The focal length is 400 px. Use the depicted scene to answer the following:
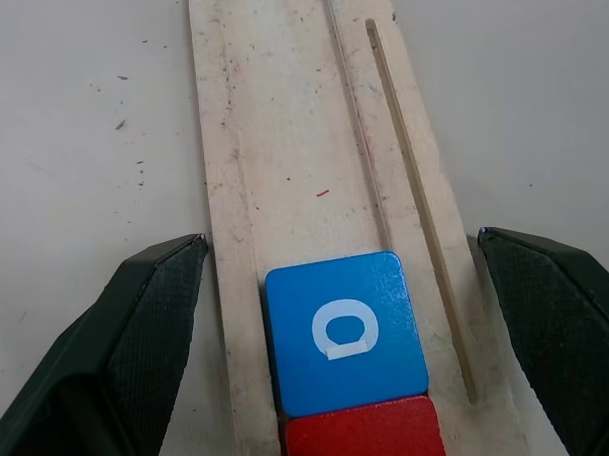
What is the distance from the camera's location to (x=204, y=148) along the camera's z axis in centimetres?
10.5

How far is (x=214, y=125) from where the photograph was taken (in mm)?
108

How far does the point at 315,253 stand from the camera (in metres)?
0.10

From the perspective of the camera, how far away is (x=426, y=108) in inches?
4.69

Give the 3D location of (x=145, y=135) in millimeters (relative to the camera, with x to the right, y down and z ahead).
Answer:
(-45, -26, 113)

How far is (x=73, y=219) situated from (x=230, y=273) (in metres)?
0.05

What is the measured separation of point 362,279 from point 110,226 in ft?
0.22

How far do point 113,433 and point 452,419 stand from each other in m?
0.07

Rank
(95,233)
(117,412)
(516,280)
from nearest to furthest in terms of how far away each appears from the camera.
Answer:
(117,412) → (516,280) → (95,233)

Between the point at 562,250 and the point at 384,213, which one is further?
the point at 384,213

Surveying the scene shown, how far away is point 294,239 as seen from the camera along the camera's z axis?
0.336ft

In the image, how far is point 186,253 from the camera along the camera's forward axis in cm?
9.0

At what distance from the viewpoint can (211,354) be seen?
0.10 m

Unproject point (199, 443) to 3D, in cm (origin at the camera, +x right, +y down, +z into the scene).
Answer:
(-2.4, 5.0, 9.2)

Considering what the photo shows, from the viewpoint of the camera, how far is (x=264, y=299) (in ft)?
0.31

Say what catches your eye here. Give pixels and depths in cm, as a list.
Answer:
- red letter block (366,436): 8.0 cm
- wooden tray (288,132): 11.0 cm

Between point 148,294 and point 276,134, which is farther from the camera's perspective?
point 276,134

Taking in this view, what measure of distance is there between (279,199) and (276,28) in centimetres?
5.6
